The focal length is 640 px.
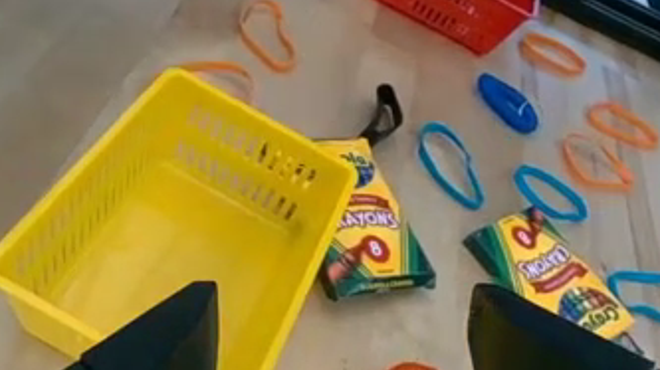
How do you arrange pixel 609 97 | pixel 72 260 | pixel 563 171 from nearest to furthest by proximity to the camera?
pixel 72 260 → pixel 563 171 → pixel 609 97

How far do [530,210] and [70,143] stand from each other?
303 mm

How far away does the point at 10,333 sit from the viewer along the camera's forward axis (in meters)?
0.26

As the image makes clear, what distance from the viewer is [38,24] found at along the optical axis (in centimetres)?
38.2

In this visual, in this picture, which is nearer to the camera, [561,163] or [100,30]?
[100,30]

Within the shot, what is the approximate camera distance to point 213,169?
0.36 m

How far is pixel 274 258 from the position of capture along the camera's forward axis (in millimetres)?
352

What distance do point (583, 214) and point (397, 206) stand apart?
6.29 inches

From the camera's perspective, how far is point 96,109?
35.9 cm

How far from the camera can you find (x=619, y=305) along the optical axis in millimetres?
415

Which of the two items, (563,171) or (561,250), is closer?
(561,250)

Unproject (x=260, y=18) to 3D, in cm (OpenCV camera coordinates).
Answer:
(-5.5, -12.9, 49.7)

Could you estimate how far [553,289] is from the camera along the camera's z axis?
1.327ft

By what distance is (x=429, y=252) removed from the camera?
403mm

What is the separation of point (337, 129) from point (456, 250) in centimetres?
11.6

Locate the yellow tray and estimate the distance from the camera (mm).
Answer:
[159,240], 328 mm

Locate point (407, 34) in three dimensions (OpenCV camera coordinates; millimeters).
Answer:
(66, -132, 574)

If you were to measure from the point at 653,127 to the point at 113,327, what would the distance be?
55.7cm
